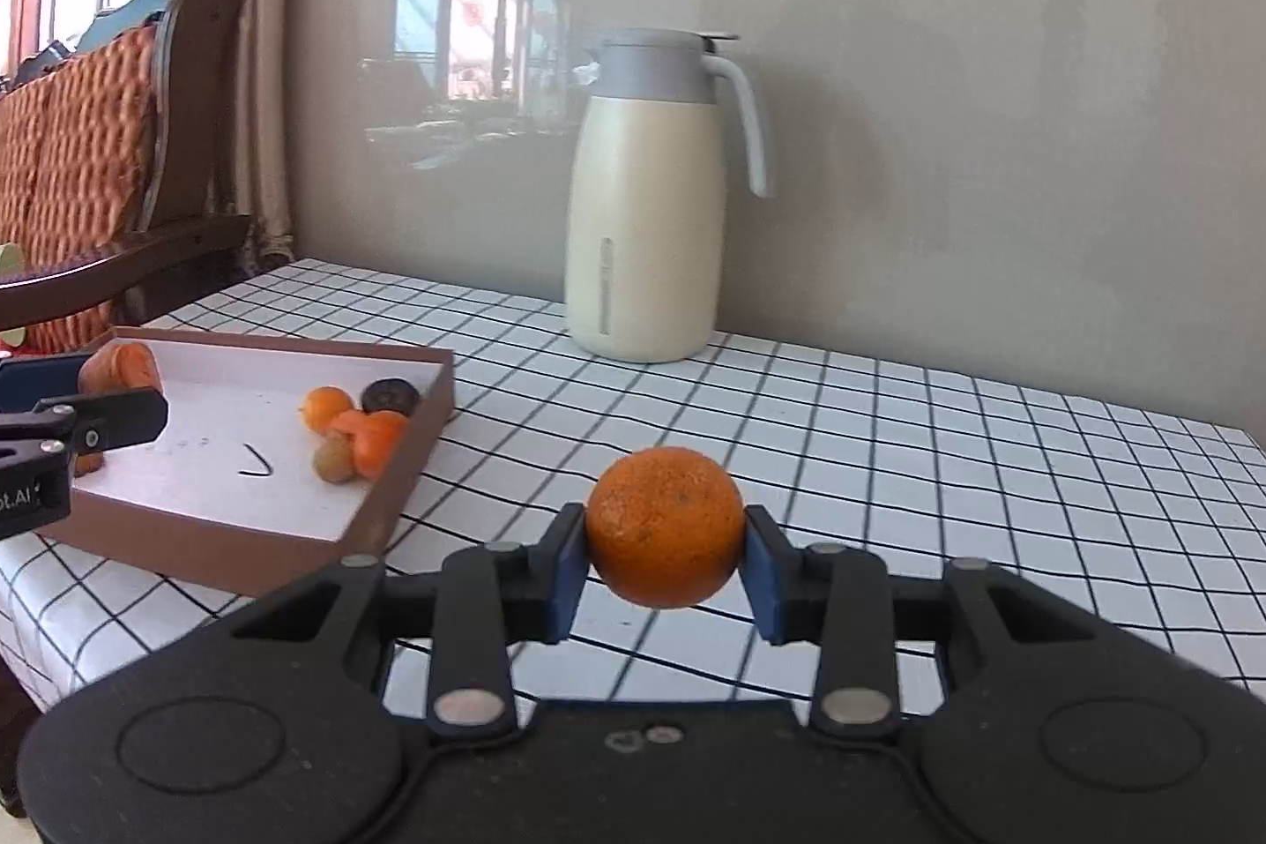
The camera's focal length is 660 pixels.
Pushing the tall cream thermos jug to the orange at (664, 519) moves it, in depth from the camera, closer
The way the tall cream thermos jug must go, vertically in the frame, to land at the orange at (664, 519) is down.
